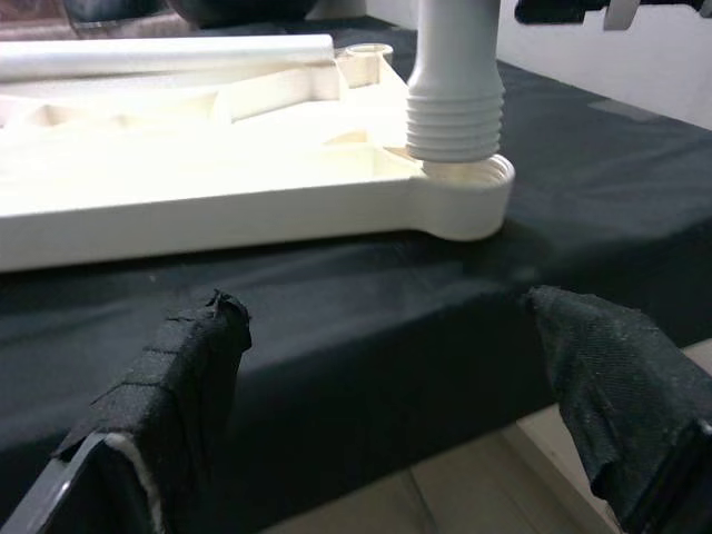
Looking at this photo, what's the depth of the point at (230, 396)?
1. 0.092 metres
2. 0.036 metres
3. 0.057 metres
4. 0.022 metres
1.
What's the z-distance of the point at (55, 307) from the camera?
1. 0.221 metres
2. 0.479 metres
1.
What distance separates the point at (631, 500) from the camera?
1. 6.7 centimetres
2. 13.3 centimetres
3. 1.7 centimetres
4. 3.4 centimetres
1.
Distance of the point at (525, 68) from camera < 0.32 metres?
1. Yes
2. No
2.
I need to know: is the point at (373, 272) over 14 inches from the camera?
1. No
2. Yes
1.
